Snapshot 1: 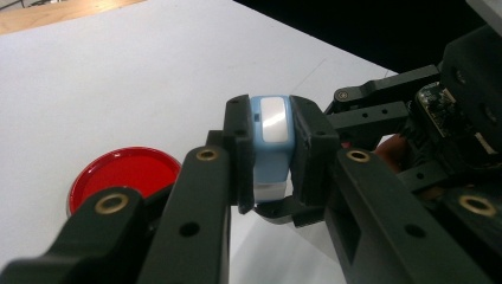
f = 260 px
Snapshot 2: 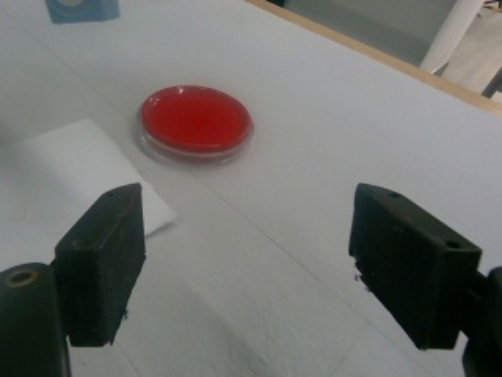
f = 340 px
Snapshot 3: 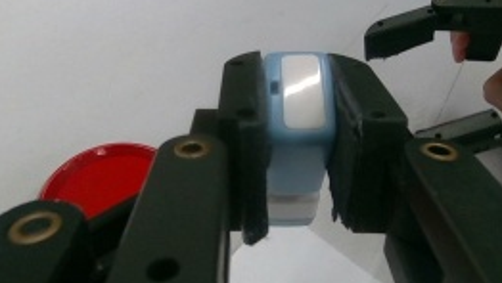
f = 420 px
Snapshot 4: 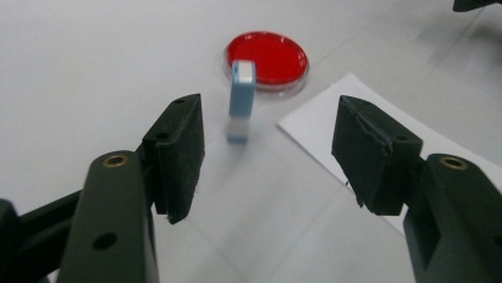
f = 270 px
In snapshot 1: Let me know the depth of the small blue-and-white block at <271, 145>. about 0.096 meters
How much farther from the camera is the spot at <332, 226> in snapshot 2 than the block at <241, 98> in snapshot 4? 0.037 meters
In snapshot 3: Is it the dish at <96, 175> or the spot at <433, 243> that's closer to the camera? the spot at <433, 243>
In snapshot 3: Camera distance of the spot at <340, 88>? about 0.098 meters
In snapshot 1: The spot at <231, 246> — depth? about 0.179 meters
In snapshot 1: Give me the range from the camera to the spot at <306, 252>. about 0.188 meters
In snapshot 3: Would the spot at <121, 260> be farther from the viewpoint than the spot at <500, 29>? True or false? false
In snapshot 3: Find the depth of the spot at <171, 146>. about 0.080 meters
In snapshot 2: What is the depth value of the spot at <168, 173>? about 0.206 meters
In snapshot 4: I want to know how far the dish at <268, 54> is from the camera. about 0.247 meters
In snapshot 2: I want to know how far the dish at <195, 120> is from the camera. about 0.228 meters
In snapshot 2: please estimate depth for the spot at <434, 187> about 0.251 meters
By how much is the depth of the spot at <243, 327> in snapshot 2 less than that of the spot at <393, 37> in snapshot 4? 0.170 meters
